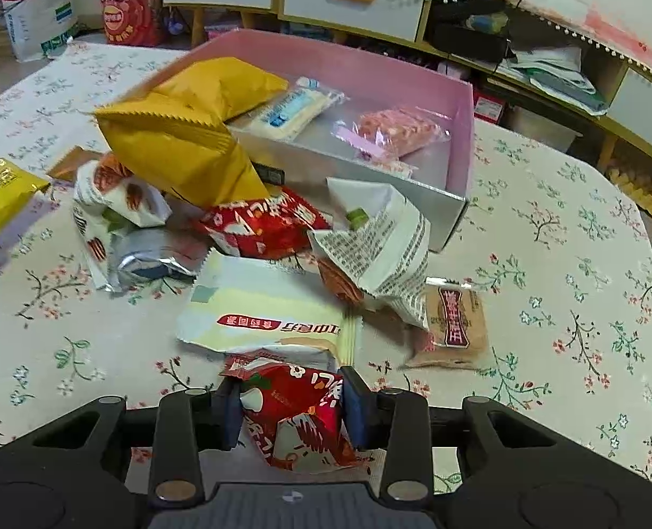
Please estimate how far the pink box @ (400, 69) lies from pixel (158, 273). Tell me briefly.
It's about 29.7 centimeters.

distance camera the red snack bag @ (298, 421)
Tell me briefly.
I'd estimate 11.5 centimeters.

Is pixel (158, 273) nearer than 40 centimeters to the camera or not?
Yep

